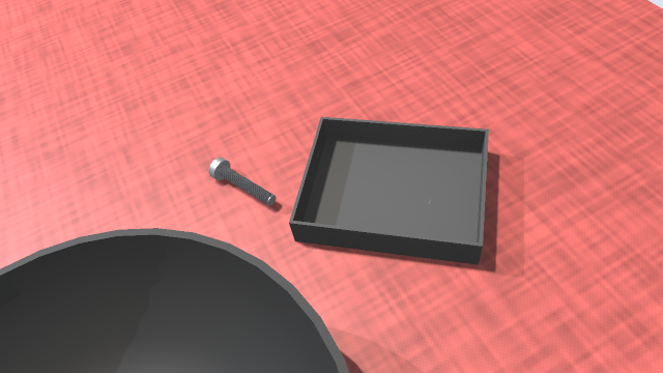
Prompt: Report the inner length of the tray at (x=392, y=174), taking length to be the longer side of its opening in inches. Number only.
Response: 3.2

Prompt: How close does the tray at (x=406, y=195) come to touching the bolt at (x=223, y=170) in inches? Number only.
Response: 0.5

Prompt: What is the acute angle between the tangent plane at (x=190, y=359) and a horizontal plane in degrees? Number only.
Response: 30

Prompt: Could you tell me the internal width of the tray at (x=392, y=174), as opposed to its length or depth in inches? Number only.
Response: 2.5

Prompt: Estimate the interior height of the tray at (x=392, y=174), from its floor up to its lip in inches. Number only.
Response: 0.6

